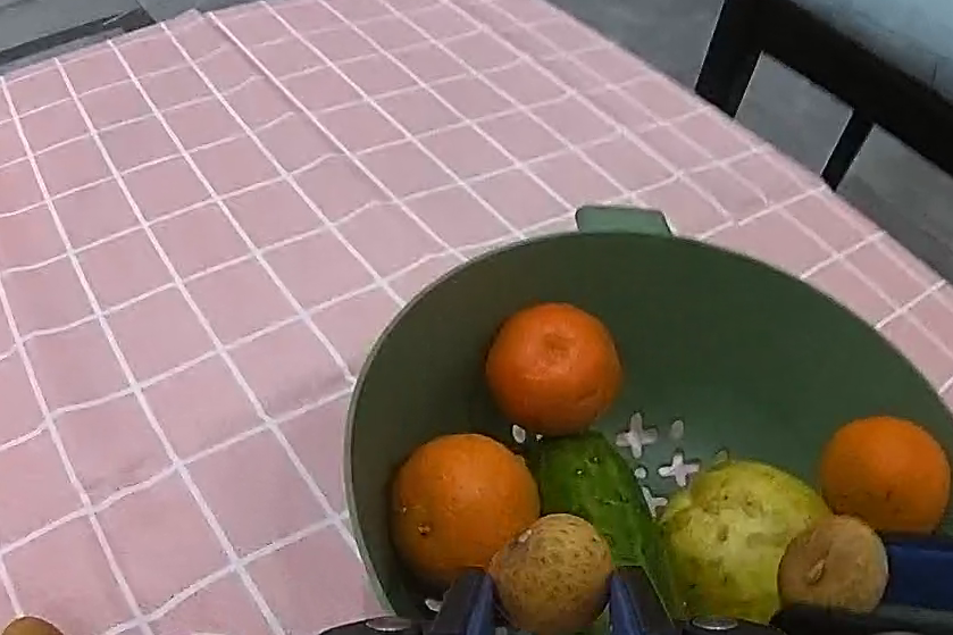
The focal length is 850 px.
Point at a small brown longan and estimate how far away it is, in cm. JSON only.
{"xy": [554, 588], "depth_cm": 14.4}
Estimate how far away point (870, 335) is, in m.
0.283
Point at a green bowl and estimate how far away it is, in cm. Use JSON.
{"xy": [740, 310], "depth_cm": 30.3}
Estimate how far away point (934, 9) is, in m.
0.539
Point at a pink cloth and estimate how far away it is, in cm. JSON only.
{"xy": [44, 265], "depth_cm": 33.2}
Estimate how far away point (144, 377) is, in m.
0.306
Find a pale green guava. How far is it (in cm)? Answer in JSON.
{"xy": [728, 537], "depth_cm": 24.4}
